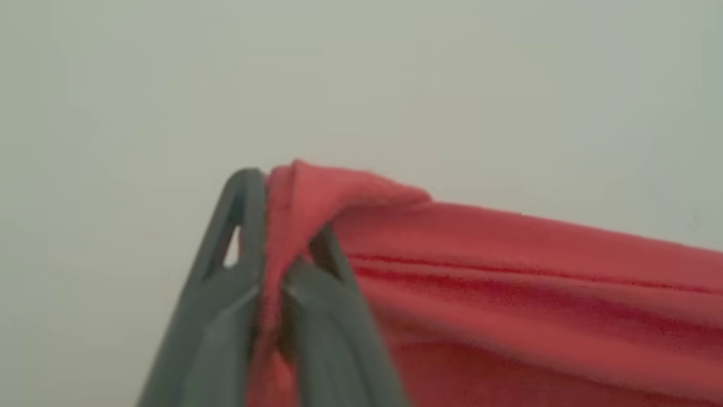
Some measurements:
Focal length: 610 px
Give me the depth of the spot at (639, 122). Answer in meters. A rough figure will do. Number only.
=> 0.55
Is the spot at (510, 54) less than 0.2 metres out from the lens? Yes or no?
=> No.
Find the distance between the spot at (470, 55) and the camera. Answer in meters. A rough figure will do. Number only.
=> 0.47
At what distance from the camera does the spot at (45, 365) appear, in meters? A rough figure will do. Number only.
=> 0.40
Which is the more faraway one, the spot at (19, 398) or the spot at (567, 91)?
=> spot at (567, 91)
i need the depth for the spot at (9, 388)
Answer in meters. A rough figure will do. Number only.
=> 0.39
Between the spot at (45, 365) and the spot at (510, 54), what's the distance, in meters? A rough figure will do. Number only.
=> 0.41
